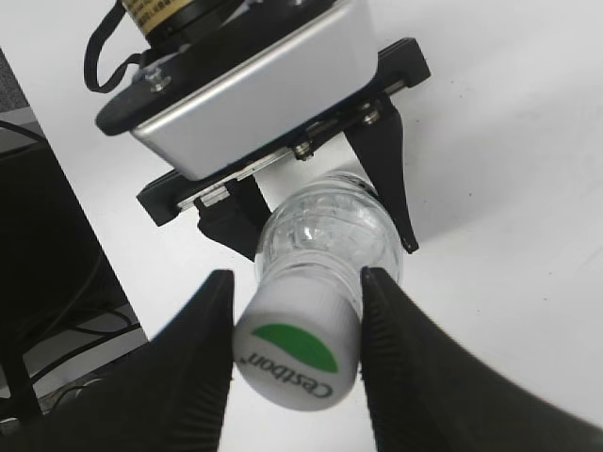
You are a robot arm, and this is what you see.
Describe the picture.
A clear bottle with a white and green cap is seen from above between black gripper fingers, with another black and white gripper mechanism beside it over a pale surface.
Any idea how far the surface at (x=228, y=135) is from the surface at (x=409, y=431), in millimetres?
Estimated: 90 mm.
How much is the distance from the surface at (x=572, y=260) to the white cap @ (x=297, y=356), in millimetres?
roughly 222 mm
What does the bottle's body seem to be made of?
Clear plastic
Depth of the white cap @ (x=297, y=356) from the viewer, in millimetres?
Approximately 109 mm.
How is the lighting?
The lighting is bright and fairly even, with a pale surface and dark areas at the lower left.
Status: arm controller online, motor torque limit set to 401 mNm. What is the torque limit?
401 mNm
